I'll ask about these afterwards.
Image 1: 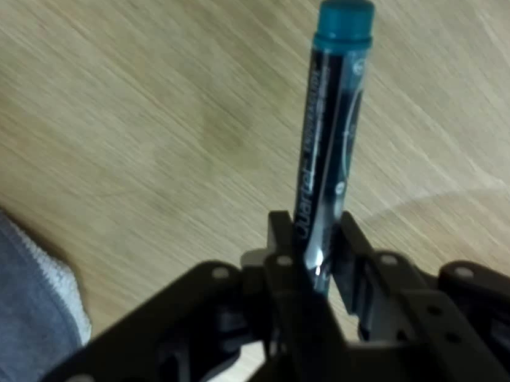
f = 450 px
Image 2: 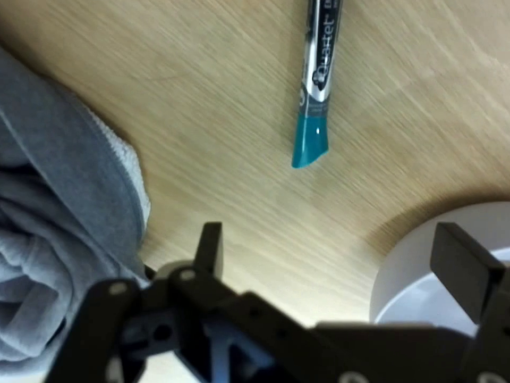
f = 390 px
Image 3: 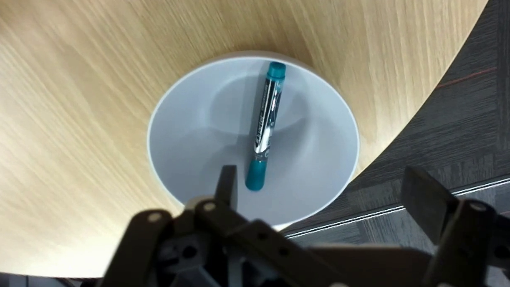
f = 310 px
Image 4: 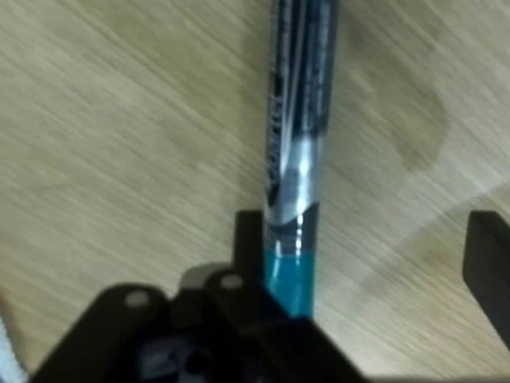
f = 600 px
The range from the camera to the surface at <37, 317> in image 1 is 21.5 cm.
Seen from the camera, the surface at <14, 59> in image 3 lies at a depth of 27.1 cm.
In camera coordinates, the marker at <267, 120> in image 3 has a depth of 27.6 cm.
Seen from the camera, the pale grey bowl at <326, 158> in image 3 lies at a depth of 28.6 cm.
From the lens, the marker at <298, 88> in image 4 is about 13.9 cm away.
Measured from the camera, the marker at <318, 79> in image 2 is 19.8 cm away.
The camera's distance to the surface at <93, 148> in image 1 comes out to 19.3 cm.
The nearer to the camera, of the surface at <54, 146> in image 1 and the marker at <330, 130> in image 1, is the marker at <330, 130> in image 1.
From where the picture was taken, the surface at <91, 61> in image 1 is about 17.2 cm away.
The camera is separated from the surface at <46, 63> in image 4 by 15.5 cm.
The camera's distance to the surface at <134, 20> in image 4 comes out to 14.8 cm.
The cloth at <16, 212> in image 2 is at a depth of 22.1 cm.
